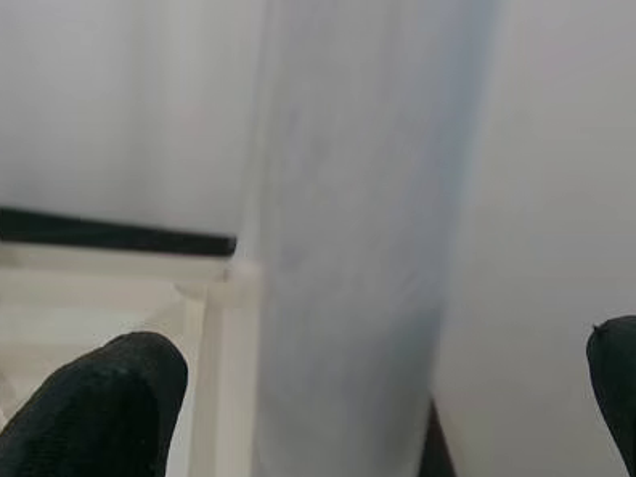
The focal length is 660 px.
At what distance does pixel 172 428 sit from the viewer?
0.10 m

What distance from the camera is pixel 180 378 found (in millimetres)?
101

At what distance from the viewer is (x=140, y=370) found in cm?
8.5

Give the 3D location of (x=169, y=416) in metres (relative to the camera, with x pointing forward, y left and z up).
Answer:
(0.093, 0.021, -0.025)

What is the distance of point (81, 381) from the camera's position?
79mm

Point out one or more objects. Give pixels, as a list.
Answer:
- leg [370, 267]

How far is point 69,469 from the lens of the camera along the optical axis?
0.07 m

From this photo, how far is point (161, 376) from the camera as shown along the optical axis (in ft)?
0.29

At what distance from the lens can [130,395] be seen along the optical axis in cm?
8.0

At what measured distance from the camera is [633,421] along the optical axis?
81mm

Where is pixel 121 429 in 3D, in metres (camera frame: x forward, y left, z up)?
(0.076, 0.023, -0.022)
